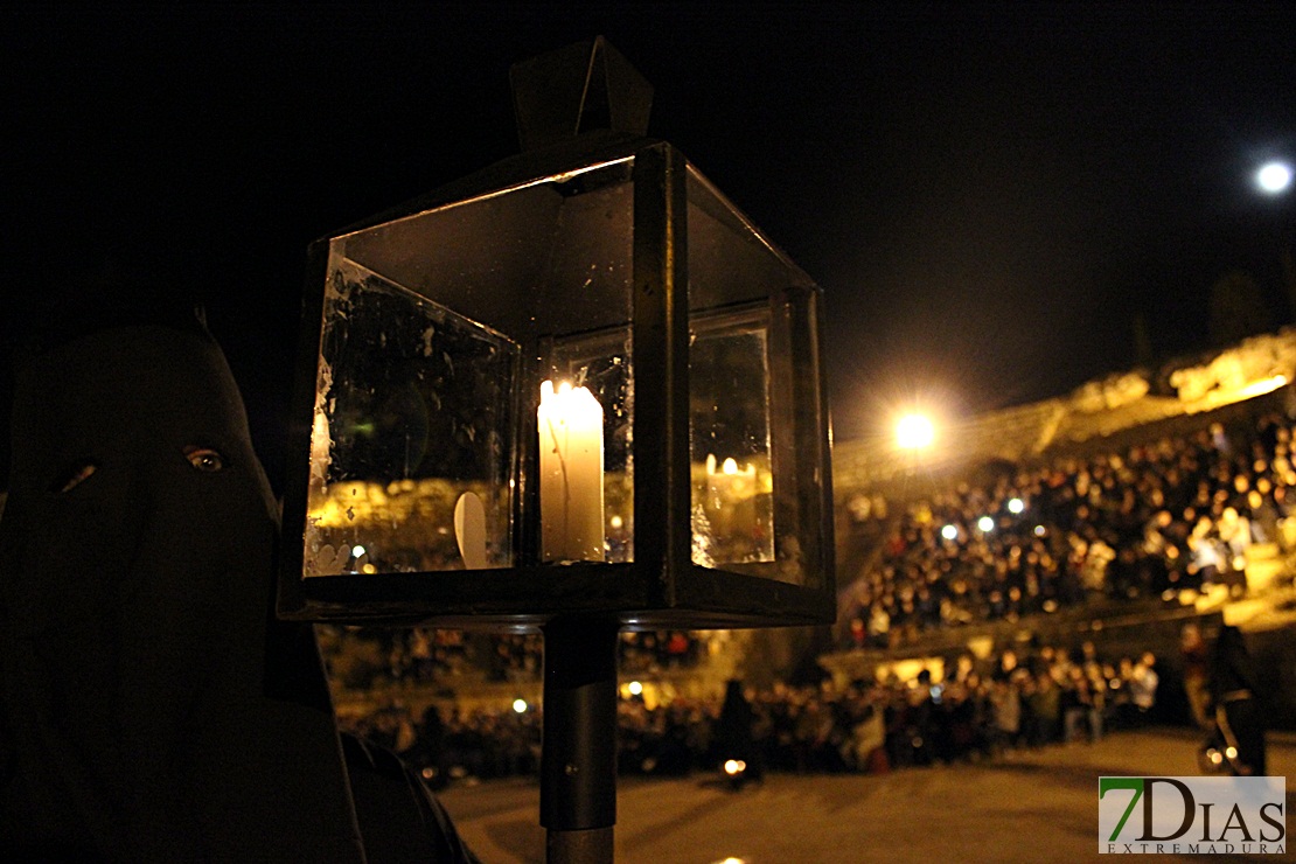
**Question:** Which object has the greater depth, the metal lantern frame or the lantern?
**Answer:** the lantern

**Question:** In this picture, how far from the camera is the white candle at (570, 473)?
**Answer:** about 58.3 cm

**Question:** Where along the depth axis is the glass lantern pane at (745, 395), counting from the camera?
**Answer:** about 70.1 cm

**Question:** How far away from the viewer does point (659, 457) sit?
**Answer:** about 50.6 cm

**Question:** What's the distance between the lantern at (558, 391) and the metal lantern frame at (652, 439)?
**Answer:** about 13.8 cm

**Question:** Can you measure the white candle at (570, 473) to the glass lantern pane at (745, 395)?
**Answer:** about 16.4 cm

